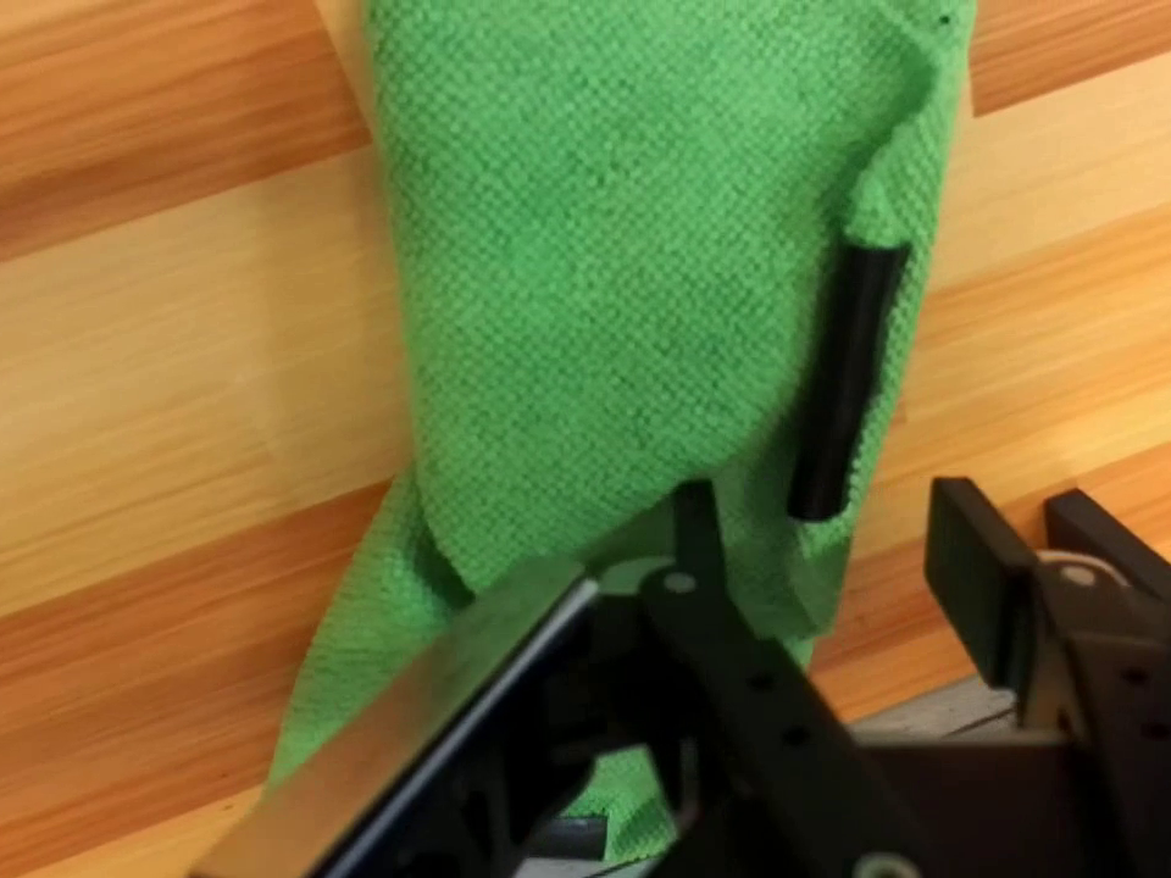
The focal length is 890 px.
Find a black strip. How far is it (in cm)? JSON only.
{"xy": [849, 378], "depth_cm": 16.6}
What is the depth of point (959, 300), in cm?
19.0
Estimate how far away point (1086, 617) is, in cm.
12.3
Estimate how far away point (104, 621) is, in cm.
18.4
